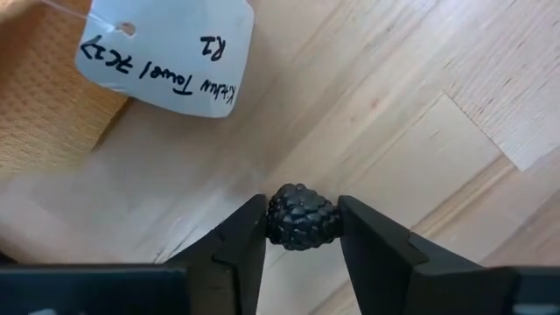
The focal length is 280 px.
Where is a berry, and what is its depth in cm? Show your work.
Pixel: (282, 218)
Edge pixels: (304, 185), (304, 250)
Span in pixels = 250 - 185 = 65 px
Real span ≈ 2.3 cm
Depth = focal length × real span / span in pixels = 280 × 2.3 / 65 = 9.9 cm
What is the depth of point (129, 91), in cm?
7.0
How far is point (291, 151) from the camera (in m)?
0.104
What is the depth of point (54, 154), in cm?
9.1
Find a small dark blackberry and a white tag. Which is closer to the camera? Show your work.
Small dark blackberry: at (303, 217), depth ≈ 9.3 cm
White tag: at (166, 52), depth ≈ 6.7 cm
Comparison: 6.7 < 9.3
Answer: white tag
